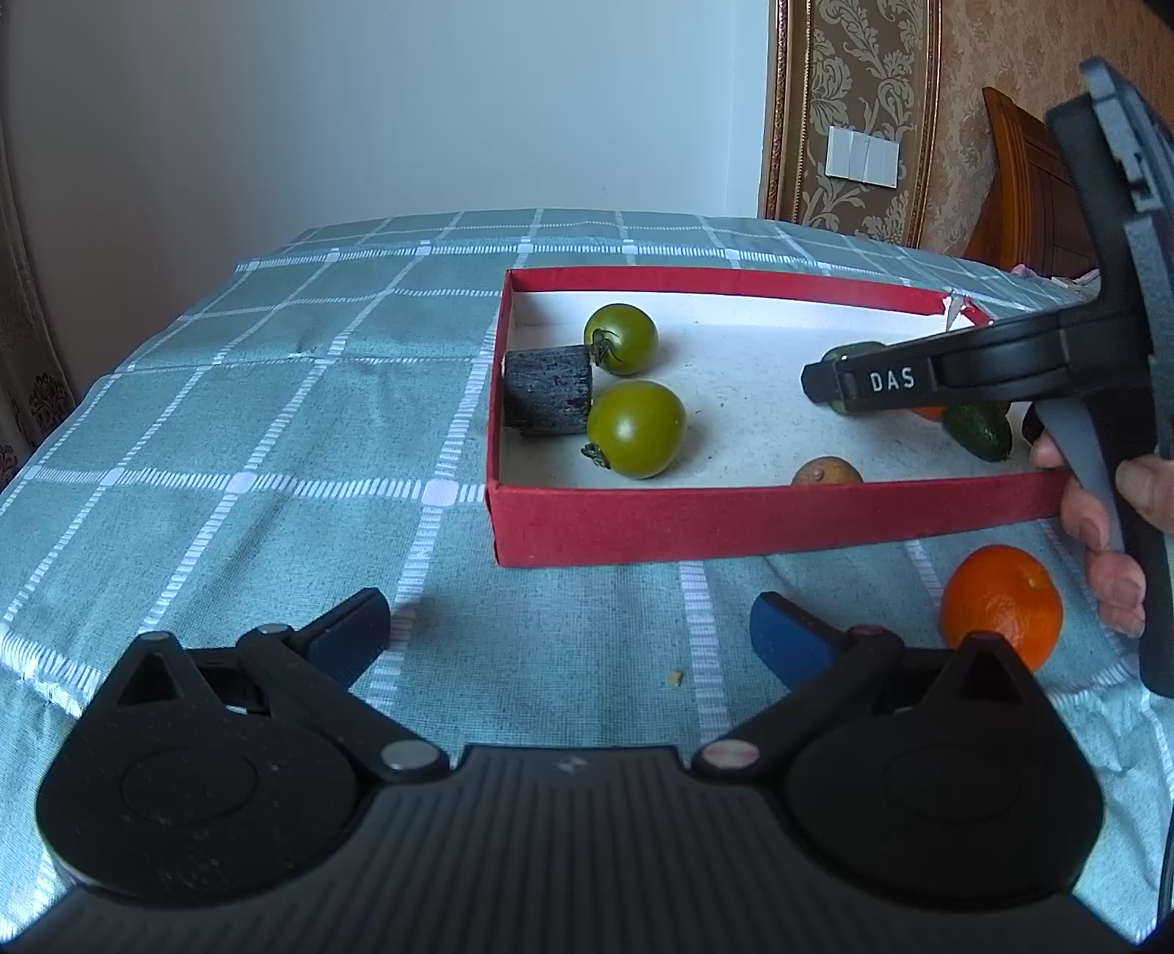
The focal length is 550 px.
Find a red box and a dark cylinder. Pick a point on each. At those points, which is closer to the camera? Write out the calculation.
Red box: pixel (734, 525), depth ≈ 15.9 cm
Dark cylinder: pixel (549, 388), depth ≈ 20.0 cm
Compare the depths: 15.9 < 20.0
Answer: red box
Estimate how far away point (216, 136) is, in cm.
57.2
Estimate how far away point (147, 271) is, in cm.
64.7
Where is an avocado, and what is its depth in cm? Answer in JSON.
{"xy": [976, 431], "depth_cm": 21.1}
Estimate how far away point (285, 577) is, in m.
0.17
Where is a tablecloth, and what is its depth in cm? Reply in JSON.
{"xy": [257, 439], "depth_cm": 22.6}
